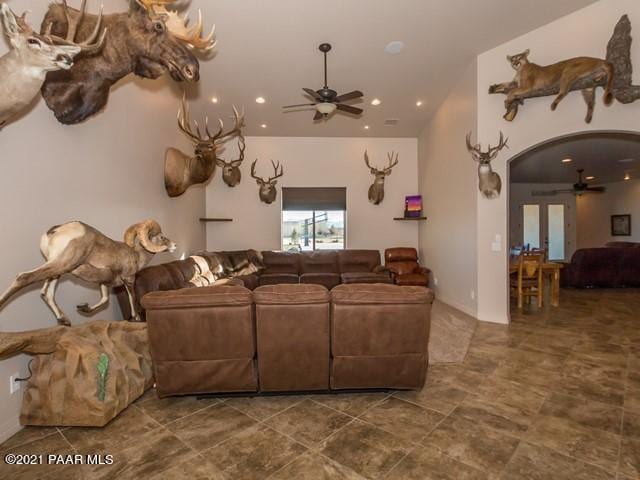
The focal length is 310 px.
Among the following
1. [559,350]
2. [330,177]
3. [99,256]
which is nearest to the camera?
[99,256]

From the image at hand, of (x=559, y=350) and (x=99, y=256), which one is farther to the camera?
(x=559, y=350)

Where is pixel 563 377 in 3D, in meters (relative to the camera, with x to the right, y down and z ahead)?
(2.25, 1.27, 2.83)

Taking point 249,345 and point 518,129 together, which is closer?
point 249,345

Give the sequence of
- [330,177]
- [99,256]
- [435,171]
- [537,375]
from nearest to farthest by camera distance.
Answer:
[99,256]
[537,375]
[435,171]
[330,177]

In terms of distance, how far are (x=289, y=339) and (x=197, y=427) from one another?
86 centimetres

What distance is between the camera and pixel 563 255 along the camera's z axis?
1096 centimetres

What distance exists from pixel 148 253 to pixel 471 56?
4.96 m

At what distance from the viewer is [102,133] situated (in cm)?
313

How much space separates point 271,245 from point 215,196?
1725 millimetres

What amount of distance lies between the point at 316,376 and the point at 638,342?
405 centimetres

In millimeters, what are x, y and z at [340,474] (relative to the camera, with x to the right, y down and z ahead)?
(115, 1311, 1713)

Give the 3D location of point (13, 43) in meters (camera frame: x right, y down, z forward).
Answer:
(-1.58, -1.01, 1.58)

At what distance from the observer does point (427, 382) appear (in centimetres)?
277

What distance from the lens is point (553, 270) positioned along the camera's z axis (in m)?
5.40

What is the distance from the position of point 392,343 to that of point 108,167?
3319 millimetres

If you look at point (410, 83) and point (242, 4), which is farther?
point (410, 83)

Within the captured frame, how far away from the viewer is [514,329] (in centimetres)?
418

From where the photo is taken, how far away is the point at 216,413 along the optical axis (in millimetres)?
2312

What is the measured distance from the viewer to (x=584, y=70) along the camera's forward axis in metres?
3.49

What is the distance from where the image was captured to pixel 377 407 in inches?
93.0

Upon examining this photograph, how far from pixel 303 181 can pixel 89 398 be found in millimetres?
5875

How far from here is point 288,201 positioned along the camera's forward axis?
7297 mm
